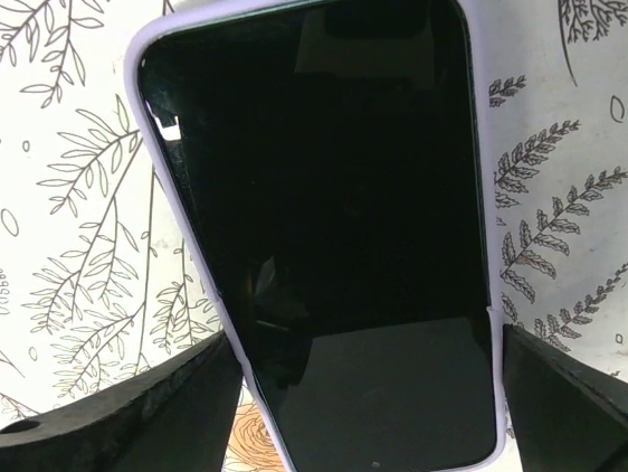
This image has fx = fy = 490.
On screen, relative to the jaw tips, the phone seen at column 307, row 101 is higher.
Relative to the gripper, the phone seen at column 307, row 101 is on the left.
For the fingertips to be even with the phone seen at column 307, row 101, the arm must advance 1.1 centimetres.
